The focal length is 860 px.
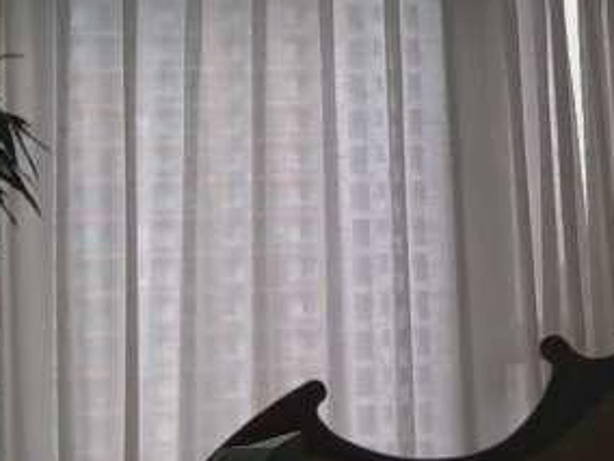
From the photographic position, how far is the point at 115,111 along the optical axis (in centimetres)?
260.6

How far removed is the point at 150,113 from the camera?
2.596 meters

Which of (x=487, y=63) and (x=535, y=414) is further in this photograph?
(x=487, y=63)

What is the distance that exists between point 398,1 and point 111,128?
92.8 cm

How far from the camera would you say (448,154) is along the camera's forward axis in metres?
2.537

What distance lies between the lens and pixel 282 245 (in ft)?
8.286

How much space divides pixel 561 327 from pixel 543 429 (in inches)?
25.50

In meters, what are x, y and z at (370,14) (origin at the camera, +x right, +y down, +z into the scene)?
(0.195, -0.655, 2.601)

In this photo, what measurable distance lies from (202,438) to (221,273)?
18.33 inches

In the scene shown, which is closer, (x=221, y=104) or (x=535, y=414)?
(x=535, y=414)

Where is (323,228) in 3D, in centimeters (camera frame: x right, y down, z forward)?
(5.1, -0.5, 252.6)

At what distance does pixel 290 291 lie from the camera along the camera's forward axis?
8.225 feet

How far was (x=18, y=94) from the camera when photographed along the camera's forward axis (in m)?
2.632

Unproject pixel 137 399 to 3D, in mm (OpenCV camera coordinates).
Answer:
(-467, 475, 2492)

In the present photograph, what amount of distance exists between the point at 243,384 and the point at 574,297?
39.43 inches

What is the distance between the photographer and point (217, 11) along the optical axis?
2.623m

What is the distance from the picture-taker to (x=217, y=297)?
2.516 metres

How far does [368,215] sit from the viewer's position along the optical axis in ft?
8.281

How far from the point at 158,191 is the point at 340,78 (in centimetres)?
62.2

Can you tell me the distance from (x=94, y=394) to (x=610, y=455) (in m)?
1.448
